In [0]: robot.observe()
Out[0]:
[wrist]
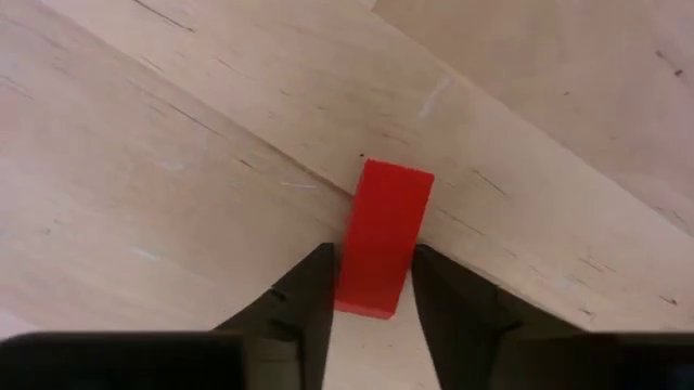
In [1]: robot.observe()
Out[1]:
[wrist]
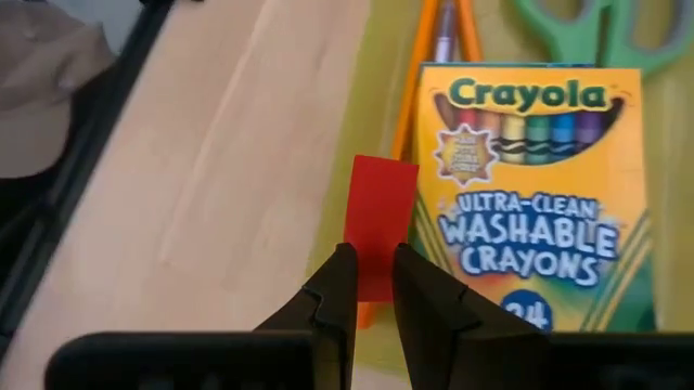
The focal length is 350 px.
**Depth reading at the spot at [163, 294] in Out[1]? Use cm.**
16.3cm

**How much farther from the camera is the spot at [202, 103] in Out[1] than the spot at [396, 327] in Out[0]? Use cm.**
6.9cm

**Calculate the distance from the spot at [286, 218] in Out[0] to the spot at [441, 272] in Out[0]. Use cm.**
4.9cm

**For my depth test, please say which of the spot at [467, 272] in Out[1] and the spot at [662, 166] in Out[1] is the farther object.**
The spot at [662, 166] in Out[1]

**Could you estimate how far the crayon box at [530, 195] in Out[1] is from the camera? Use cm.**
10.8cm

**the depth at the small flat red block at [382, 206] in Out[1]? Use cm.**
10.4cm

